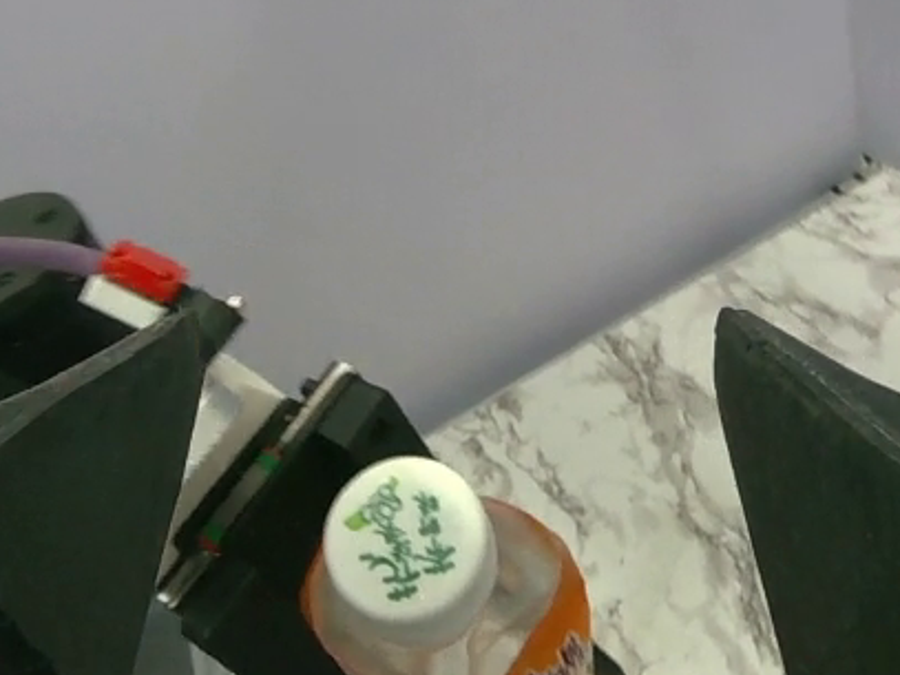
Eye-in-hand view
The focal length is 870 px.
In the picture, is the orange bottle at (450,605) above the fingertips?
no

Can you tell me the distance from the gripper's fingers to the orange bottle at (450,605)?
4.8 centimeters

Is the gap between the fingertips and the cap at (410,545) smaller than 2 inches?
yes

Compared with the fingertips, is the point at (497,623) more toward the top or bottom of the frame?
bottom

